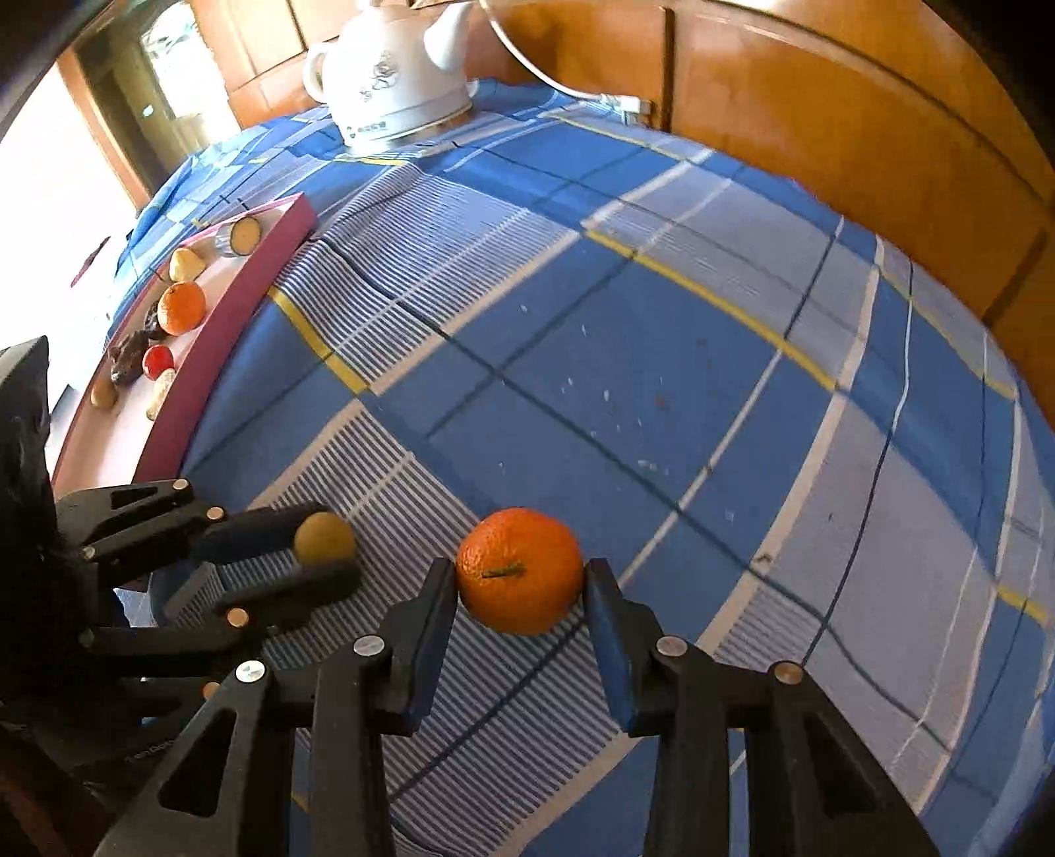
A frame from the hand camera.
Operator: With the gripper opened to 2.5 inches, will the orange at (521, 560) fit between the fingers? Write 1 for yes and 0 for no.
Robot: 1
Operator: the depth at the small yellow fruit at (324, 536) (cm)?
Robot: roughly 13.5 centimetres
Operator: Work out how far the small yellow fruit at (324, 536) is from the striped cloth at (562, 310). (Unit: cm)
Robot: roughly 14.8 centimetres
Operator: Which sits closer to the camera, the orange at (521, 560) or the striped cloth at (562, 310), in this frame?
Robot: the orange
